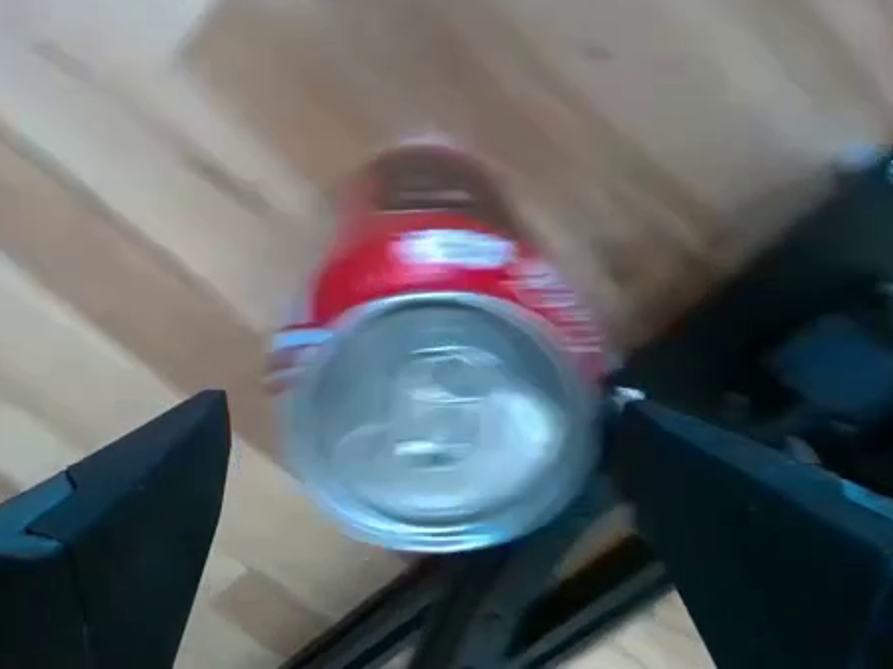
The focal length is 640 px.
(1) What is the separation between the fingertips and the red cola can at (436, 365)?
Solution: 1.0 centimetres.
